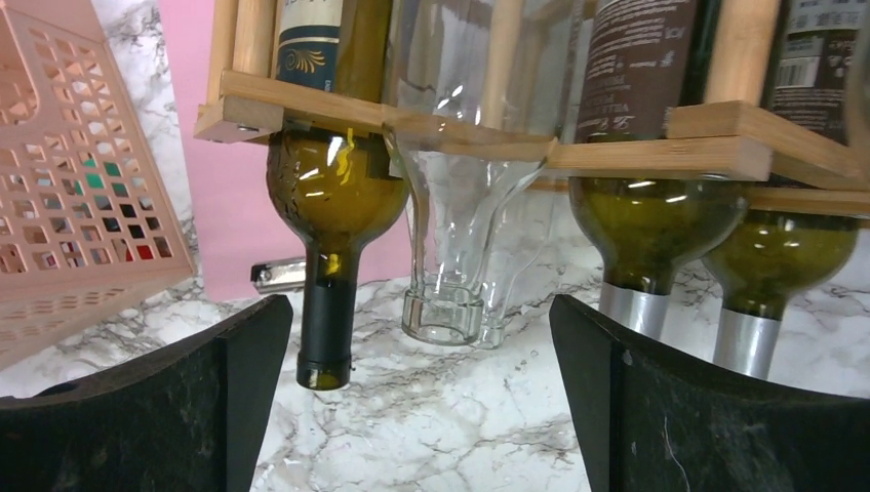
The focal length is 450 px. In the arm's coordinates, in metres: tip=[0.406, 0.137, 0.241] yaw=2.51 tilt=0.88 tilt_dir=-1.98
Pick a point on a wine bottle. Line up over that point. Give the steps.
Wine bottle: at (337, 192)
Spot straight below the gripper: (433, 299)
Offset right in the image ≈ -0.056 m
Offset up in the image ≈ 0.044 m
Image right, in the arm's axes = (cos(yaw), sin(yaw)) = (cos(2.51), sin(2.51)) = (-0.807, 0.590)
Image up, in the arm's axes = (-sin(yaw), cos(yaw)) = (-0.590, -0.807)
Move = offset right × image right + offset up × image up = -0.056 × (-0.807, 0.590) + 0.044 × (-0.590, -0.807) = (0.019, -0.069) m
New position = tip + move = (0.406, 0.137) + (0.019, -0.069) = (0.425, 0.068) m
Distance to move = √(0.019² + (-0.069)²) = 0.072 m
Lined up already (within 0.02 m)? 0.072 ≥ 0.02, so no
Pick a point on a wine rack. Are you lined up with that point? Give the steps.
Wine rack: at (729, 140)
Spot straight below the gripper: (433, 299)
Offset right in the image ≈ 0.087 m
Offset up in the image ≈ 0.047 m
Image right, in the arm's axes = (cos(yaw), sin(yaw)) = (cos(2.51), sin(2.51)) = (-0.807, 0.590)
Image up, in the arm's axes = (-sin(yaw), cos(yaw)) = (-0.590, -0.807)
Move = offset right × image right + offset up × image up = 0.087 × (-0.807, 0.590) + 0.047 × (-0.590, -0.807) = (-0.098, 0.013) m
New position = tip + move = (0.406, 0.137) + (-0.098, 0.013) = (0.308, 0.150) m
Distance to move = √((-0.098)² + 0.013²) = 0.099 m
Lined up (within 0.02 m)? 0.099 ≥ 0.02, so no
